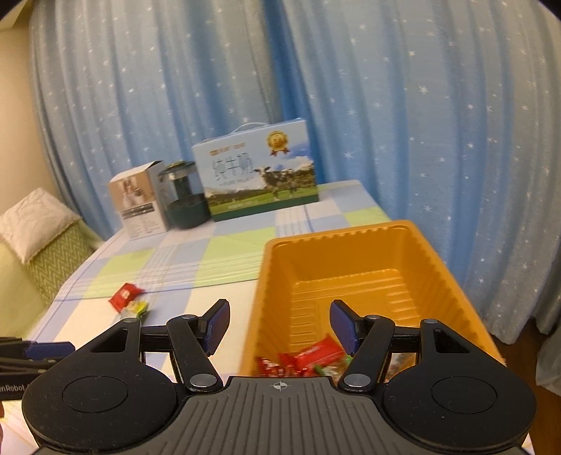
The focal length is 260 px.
[request] The spot at pixel [326, 161] or the spot at pixel [351, 85]: which one is farther away from the camera?
[reply] The farther one is the spot at pixel [326, 161].
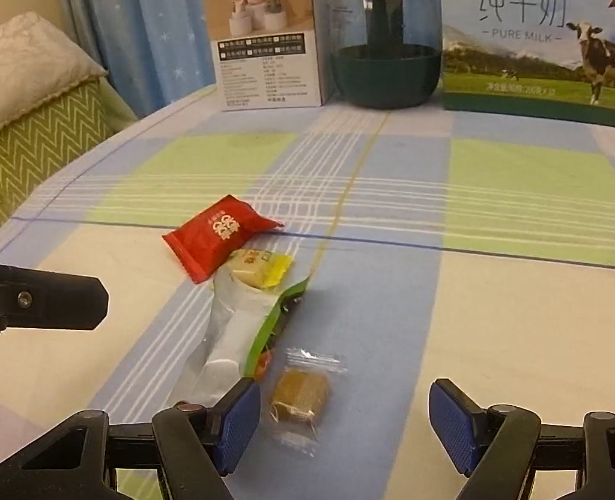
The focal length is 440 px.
[request] The spot at pixel [24, 170] or the spot at pixel [539, 188]: which one is farther away from the camera?
[reply] The farther one is the spot at pixel [24, 170].
